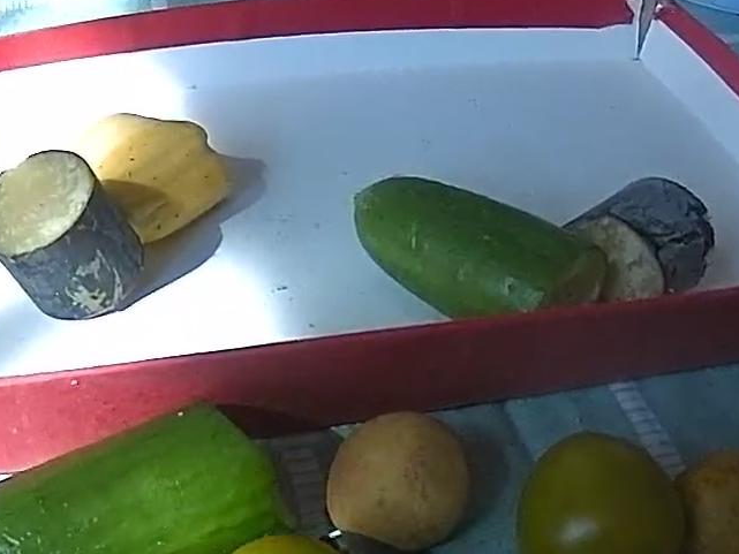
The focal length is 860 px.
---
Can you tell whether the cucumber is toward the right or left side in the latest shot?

left

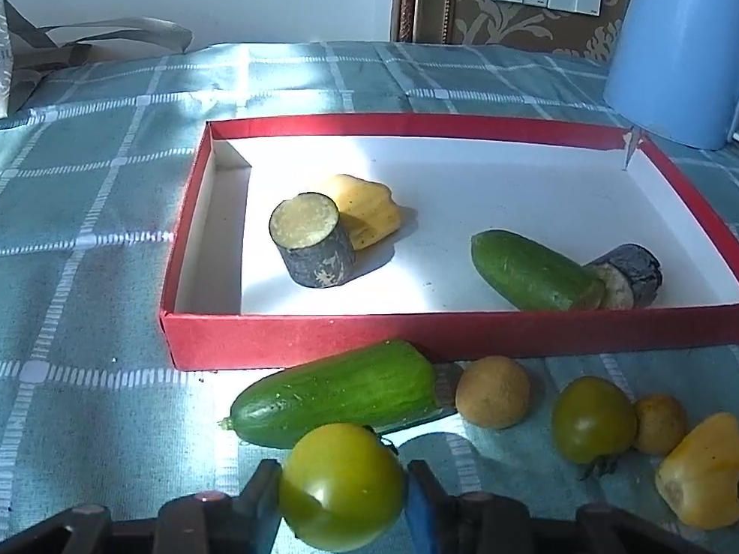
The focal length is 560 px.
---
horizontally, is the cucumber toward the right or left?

right

